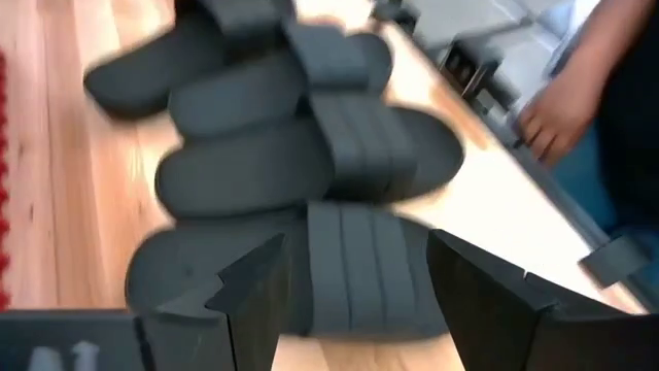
| depth of the black slide near (360, 150) | 253 mm. |
